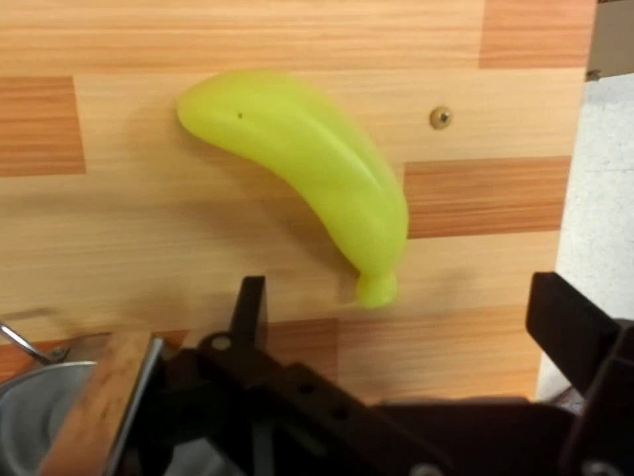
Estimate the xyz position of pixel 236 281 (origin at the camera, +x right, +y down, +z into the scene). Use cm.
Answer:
(-3.1, 1.7, 18.5)

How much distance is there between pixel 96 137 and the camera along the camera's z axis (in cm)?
16.4

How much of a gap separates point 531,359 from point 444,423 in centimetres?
13.7

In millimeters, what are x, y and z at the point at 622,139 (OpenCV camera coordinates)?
(519, -168, 823)

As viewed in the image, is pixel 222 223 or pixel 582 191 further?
pixel 582 191

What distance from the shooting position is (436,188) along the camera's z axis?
18.4 cm

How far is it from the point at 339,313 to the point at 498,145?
89mm

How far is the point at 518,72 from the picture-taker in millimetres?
176

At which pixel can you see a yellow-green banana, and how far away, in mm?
(304,158), 150 mm

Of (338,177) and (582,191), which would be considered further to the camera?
(582,191)

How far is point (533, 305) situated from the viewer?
0.163 m

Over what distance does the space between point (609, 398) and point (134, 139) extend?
0.153m

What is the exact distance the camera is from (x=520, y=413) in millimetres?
94

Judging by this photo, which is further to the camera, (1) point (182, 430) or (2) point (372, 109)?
(2) point (372, 109)

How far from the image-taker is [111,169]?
0.168m

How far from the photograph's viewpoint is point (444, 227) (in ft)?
0.620

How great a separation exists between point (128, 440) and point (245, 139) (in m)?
0.092

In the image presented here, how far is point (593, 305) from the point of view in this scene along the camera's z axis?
0.134 meters
